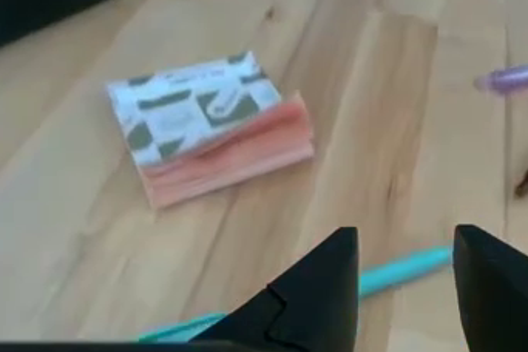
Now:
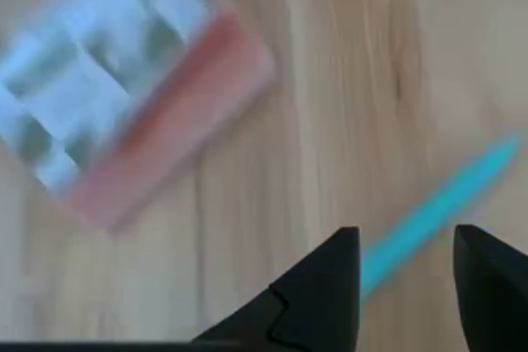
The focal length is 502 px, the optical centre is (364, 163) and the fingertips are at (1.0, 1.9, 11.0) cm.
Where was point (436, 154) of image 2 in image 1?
[399, 239]
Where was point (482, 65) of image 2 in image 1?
[451, 198]
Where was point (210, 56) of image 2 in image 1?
[275, 126]
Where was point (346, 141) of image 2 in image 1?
[342, 211]
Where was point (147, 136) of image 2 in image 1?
[212, 159]
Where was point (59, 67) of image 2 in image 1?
[174, 101]
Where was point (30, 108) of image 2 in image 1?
[145, 118]
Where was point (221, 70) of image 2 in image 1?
[277, 138]
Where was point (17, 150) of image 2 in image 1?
[127, 136]
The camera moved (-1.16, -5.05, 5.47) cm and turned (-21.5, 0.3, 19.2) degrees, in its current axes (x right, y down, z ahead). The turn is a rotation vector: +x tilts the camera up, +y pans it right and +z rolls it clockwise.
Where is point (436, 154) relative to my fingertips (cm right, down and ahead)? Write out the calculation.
Same point in image 1: (399, 239)
Lens distortion: small
With the camera's turn undone = (399, 239) rotated by (21.5, -0.3, -19.2) degrees = (388, 36)
Parallax in y = 36 - 154 = -118 px
Pixels from centre = 36 - 163 = -127 px
Depth = (focal length * move down - pixels from centre * move ahead) / parallax = (502 * (-5.05) - (-127) * 5.47) / (-118) = (-2535.1 - (-694.69)) / (-118) = -1840.41 / (-118) = 15.6 cm
Right of the camera = (x - centre x) * depth / focal length = (436 - 364) * 15.6 / 502 = 2.2 cm
Down from the camera = (y - centre y) * depth / focal length = (154 - 163) * 15.6 / 502 = -0.3 cm
Offset = (right, down, depth) - fingertips = (2.2, -0.3, 15.6) - (1.0, 1.9, 11.0) = (1.2, -2.2, 4.6) cm
Between the fingers? no
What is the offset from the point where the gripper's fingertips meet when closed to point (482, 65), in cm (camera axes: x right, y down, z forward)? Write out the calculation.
Same point in image 1: (451, 198)
Lens distortion: small
With the camera's turn undone = (451, 198) rotated by (21.5, -0.3, -19.2) degrees = (427, -25)
Parallax in y = -25 - 65 = -90 px
Pixels from centre = -25 - 163 = -188 px
Depth = (focal length * move down - pixels from centre * move ahead) / parallax = (502 * (-5.05) - (-188) * 5.47) / (-90) = (-2535.1 - (-1028.36)) / (-90) = -1506.74 / (-90) = 16.7 cm
Right of the camera = (x - centre x) * depth / focal length = (482 - 364) * 16.7 / 502 = 3.9 cm
Down from the camera = (y - centre y) * depth / focal length = (65 - 163) * 16.7 / 502 = -3.3 cm
Offset = (right, down, depth) - fingertips = (3.9, -3.3, 16.7) - (1.0, 1.9, 11.0) = (2.9, -5.2, 5.7) cm
Between the fingers? no
